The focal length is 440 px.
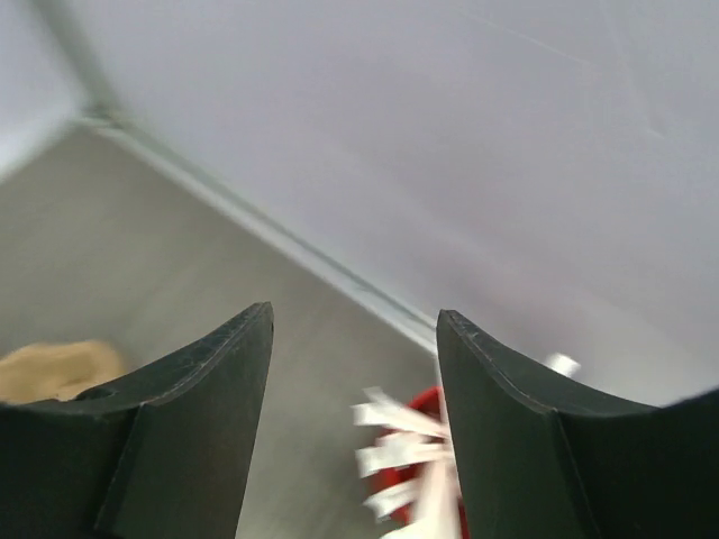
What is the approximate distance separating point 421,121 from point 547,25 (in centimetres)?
11.0

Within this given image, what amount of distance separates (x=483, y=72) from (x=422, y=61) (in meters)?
0.04

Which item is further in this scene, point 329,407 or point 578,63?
point 329,407

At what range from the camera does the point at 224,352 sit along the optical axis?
0.335 ft

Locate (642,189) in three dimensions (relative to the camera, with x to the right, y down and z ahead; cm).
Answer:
(16.5, -4.7, 25.6)

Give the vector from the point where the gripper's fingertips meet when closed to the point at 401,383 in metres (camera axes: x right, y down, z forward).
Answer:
(0.045, 0.103, 0.313)

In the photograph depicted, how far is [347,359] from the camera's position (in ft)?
1.54

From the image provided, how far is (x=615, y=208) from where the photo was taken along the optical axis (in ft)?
0.91

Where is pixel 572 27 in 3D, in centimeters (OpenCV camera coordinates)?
(10.4, -11.8, 21.4)

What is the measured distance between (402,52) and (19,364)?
16.15 inches

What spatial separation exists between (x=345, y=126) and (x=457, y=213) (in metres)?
0.12

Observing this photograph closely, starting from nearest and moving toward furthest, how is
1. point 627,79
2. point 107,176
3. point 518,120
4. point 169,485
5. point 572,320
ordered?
point 169,485, point 627,79, point 518,120, point 572,320, point 107,176

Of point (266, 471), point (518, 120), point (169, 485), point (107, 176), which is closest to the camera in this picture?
point (169, 485)

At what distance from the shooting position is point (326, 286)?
19.93 inches

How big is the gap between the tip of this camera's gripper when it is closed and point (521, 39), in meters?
0.18

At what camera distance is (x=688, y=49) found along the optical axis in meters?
0.19

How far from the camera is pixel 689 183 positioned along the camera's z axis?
23.7 cm

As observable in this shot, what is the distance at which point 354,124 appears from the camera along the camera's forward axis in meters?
0.36

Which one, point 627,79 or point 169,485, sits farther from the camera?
point 627,79

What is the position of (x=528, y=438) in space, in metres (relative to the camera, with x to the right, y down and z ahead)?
(0.027, 0.027, 0.070)

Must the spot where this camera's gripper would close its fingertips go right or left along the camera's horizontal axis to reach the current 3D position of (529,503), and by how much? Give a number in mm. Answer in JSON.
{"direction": "right", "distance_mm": 30}

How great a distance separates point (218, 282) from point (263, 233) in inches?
3.44

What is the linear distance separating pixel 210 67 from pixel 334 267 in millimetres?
266

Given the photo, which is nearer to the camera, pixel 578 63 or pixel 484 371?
pixel 484 371

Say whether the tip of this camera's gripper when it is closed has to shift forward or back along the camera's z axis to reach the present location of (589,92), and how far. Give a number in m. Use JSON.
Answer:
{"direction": "forward", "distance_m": 0.083}

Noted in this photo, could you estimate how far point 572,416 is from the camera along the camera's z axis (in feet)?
0.19

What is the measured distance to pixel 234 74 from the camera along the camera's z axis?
404 mm
